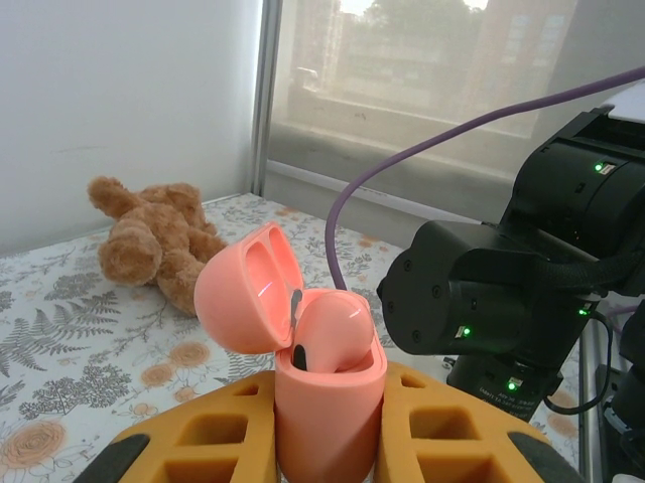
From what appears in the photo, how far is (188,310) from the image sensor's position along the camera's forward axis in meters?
0.458

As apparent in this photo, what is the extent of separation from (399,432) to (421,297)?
0.483 ft

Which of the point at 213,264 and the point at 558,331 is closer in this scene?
the point at 213,264

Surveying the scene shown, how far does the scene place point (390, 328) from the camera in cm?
22.6

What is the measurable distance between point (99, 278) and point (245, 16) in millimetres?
617

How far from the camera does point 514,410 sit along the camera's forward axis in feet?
0.804

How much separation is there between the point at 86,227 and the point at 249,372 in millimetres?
468

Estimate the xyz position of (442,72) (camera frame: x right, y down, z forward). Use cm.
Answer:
(23.9, -32.4, 75.6)

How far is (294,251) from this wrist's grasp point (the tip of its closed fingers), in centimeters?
60.2

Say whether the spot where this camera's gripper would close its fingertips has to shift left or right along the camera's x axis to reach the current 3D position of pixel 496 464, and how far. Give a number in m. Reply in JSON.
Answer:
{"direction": "right", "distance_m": 0.023}

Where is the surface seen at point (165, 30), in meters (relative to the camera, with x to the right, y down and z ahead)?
(-0.269, -0.373, 0.695)

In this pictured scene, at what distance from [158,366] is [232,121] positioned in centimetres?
64.3

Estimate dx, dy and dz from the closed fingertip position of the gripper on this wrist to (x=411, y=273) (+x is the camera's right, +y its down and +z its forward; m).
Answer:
(0.049, -0.018, 0.122)

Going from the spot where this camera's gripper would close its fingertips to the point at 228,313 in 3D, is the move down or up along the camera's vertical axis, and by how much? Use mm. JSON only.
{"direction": "up", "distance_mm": 23}

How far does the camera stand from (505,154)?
74.0 cm

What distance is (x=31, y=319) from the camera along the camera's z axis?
1.427 ft

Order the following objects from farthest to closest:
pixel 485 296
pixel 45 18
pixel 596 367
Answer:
pixel 45 18
pixel 596 367
pixel 485 296

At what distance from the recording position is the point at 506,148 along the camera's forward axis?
73.6 cm

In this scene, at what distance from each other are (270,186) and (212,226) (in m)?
0.361

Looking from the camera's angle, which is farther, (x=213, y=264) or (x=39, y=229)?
(x=39, y=229)

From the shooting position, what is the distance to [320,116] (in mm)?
913

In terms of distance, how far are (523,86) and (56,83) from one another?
2.496 ft

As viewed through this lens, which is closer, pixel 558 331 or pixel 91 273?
pixel 558 331

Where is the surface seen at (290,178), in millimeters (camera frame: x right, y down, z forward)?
(-69, -158, 993)

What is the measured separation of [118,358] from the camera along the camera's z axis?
1.313 ft

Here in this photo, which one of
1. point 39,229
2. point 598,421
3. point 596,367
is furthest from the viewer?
point 39,229

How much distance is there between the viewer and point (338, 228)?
0.817 m
